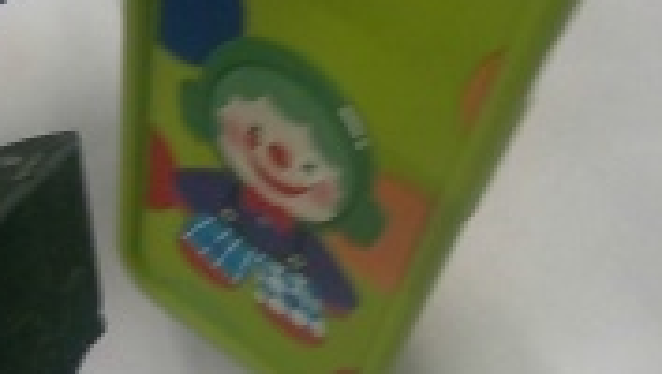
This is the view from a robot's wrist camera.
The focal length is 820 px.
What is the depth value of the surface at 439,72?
12.2 cm
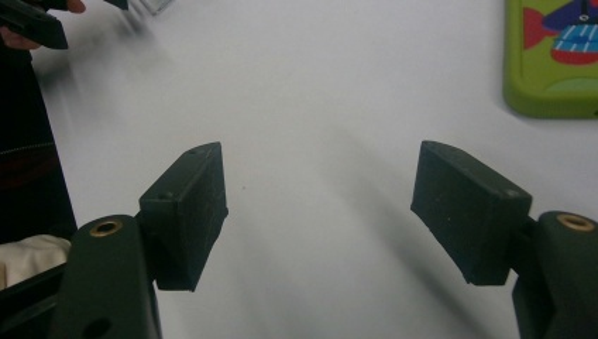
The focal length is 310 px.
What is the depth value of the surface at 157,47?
28.3 cm
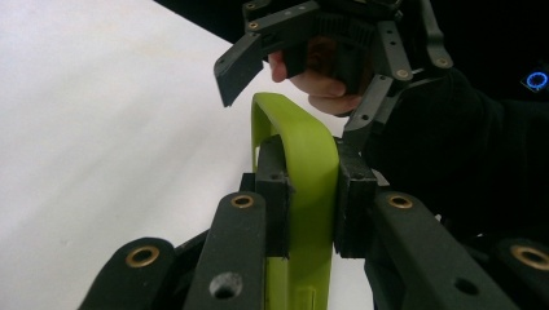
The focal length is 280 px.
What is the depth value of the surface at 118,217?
21.2 cm
